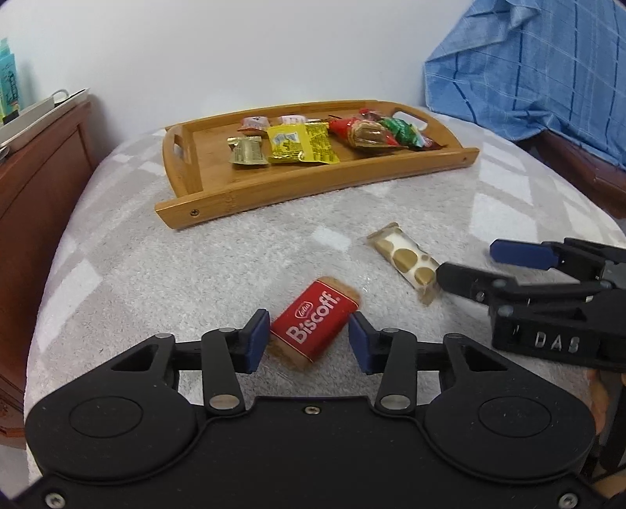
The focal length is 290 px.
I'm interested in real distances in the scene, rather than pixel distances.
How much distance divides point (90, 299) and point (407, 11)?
82.2 centimetres

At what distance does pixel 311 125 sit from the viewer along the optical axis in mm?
322

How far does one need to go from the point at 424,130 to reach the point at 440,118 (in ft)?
0.844

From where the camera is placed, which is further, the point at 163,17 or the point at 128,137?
the point at 128,137

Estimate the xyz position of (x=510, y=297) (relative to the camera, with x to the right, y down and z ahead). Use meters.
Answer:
(0.098, 0.025, 0.118)

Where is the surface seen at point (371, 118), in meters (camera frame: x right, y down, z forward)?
(0.094, -0.202, 0.424)

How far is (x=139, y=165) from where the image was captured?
0.357 metres

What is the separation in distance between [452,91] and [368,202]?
61.6 centimetres

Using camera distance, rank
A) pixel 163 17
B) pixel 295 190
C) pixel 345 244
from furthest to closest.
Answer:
1. pixel 163 17
2. pixel 295 190
3. pixel 345 244

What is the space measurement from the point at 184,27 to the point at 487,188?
0.599m

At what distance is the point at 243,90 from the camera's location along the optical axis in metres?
0.552

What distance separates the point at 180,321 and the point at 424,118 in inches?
16.08

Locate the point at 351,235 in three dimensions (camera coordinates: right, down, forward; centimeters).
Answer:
(3.1, -1.0, 23.3)

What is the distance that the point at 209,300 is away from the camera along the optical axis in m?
0.188

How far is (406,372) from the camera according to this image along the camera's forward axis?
7.3 cm

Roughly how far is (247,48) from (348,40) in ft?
0.755

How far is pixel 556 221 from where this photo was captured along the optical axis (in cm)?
27.1

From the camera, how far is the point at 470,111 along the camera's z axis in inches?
23.26

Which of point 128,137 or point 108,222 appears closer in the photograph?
point 108,222

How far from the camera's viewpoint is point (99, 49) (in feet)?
1.188

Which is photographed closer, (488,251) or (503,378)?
(503,378)

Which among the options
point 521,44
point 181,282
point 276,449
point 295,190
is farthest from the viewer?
point 521,44

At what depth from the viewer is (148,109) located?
49.7 centimetres
